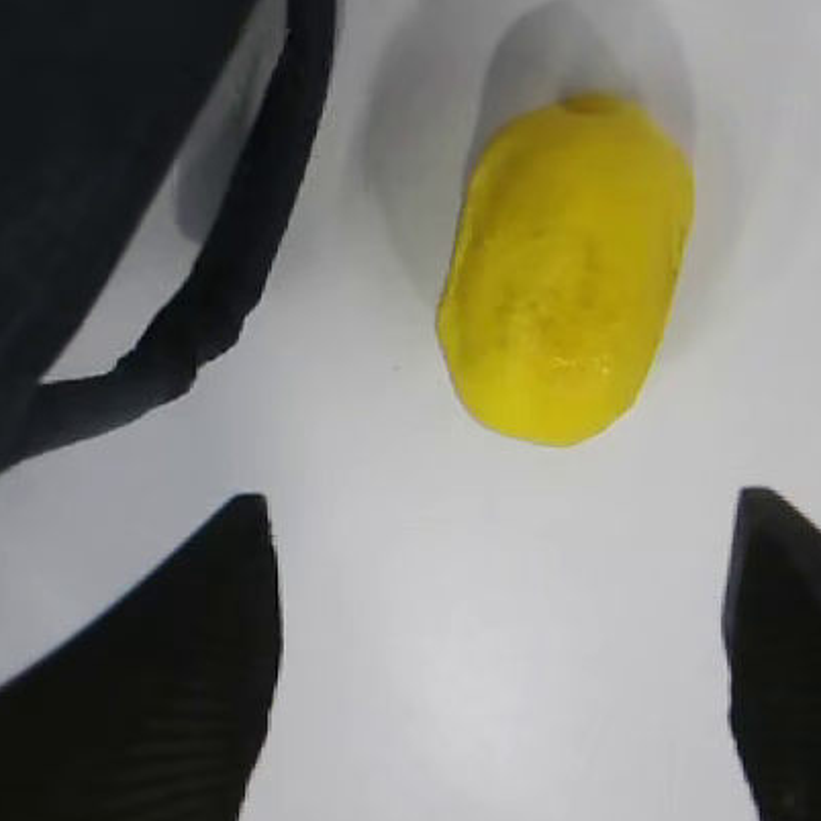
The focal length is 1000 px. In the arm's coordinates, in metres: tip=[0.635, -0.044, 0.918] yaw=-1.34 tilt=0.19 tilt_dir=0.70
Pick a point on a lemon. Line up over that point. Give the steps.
Lemon: at (568, 266)
Where the gripper would land: (523, 374)
Gap right in the picture: about 0.008 m
Gap up in the picture: about 0.022 m
Picture right, in the arm's axes = (cos(yaw), sin(yaw)) = (cos(-1.34), sin(-1.34)) = (0.229, -0.973)
Picture up, in the arm's axes = (-sin(yaw), cos(yaw)) = (0.973, 0.229)
Move = gap right * picture right + gap up * picture up = 0.008 * (0.229, -0.973) + 0.022 * (0.973, 0.229) = (0.023, -0.003) m
Target = tip + move = (0.635, -0.044) + (0.023, -0.003) = (0.658, -0.047) m
Length of the move = sqrt(0.023^2 + (-0.003)^2) = 0.023 m
Lined up already (within 0.02 m)? 0.023 >= 0.02, so no
